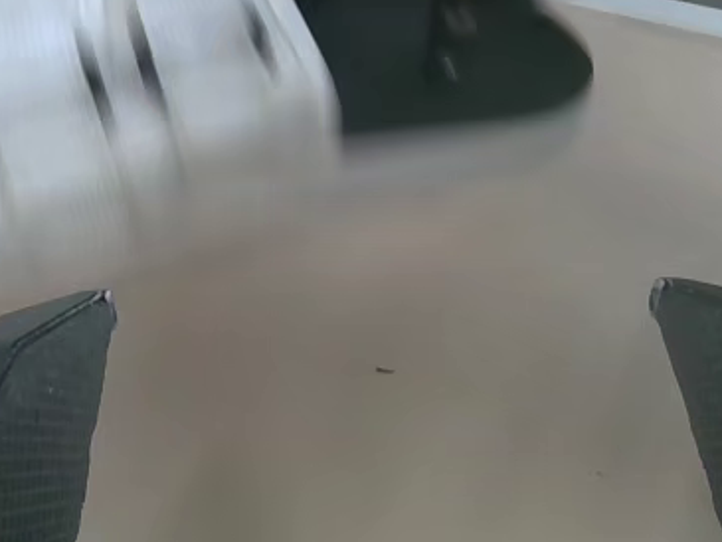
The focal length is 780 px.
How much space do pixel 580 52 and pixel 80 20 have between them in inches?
5.21

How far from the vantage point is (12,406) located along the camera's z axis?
0.068m

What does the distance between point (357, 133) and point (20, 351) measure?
10.0 centimetres

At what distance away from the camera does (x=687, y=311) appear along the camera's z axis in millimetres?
98

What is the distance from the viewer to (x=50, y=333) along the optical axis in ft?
0.260

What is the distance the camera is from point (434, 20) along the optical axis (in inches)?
7.19

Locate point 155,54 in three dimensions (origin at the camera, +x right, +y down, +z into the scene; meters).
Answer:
(-0.037, -0.039, 0.139)

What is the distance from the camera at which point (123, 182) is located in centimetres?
13.2

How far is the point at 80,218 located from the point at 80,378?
0.052m

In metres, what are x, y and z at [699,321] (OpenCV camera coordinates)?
(0.040, 0.006, 0.094)

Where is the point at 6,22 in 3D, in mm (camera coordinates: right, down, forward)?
(-64, -45, 136)

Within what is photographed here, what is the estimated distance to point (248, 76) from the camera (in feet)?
0.473

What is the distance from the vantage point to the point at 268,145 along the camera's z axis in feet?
0.478

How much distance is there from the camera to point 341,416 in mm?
204

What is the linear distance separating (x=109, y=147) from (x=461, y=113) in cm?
8.1

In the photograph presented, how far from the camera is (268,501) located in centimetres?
17.7
